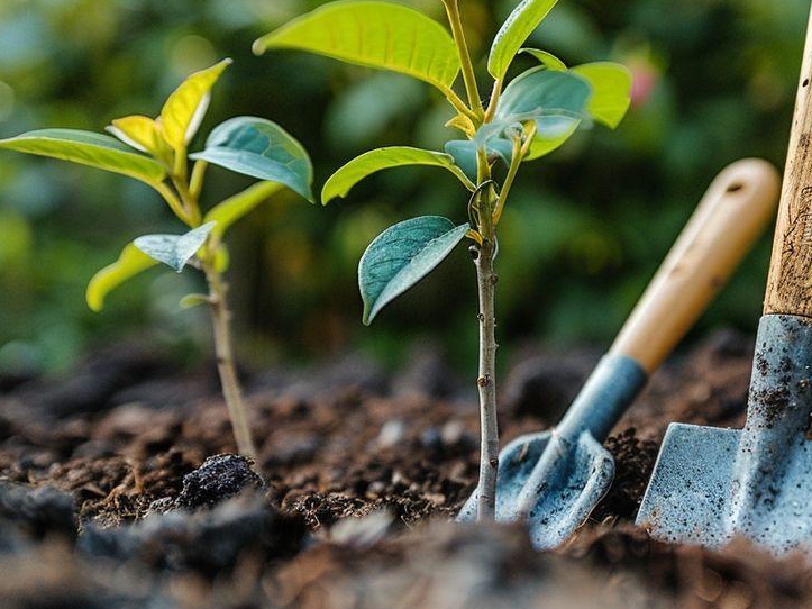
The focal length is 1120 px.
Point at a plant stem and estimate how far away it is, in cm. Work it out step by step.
Location: (486, 373)
Opposite edges: (486, 214), (486, 518)
Apparent size = 518 − 214 = 304 px
Physical size ≈ 9.4 cm
Depth = focal length × physical size ÷ apparent size = 1120 × 9.4 ÷ 304 = 34.6 cm
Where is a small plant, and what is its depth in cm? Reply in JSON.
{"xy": [480, 126], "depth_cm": 31.1}
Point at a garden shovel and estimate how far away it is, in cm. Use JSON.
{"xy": [809, 265], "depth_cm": 37.4}
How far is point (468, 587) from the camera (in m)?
0.268
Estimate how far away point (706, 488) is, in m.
0.375
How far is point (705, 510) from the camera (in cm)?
36.8
